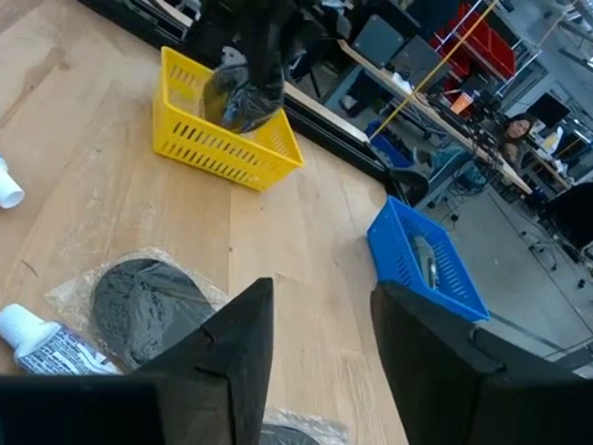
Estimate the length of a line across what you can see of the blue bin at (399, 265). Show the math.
Real size ≈ 14.3 cm
Opposite edges: (370, 229), (477, 292)
Size in pixels = √((477 - 370)² + (292 - 229)²) = 124 px
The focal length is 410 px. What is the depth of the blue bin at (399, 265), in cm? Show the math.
Distance from the camera = focal length × real size / size in pixels = 410 × 14.3 / 124 = 47.3 cm
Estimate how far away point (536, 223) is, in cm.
414.8
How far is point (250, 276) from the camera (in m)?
0.339
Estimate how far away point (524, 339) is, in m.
2.697
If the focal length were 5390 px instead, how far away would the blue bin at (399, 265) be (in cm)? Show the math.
Distance from the camera = focal length × real size / size in pixels = 5390 × 14.3 / 124 = 621.6 cm
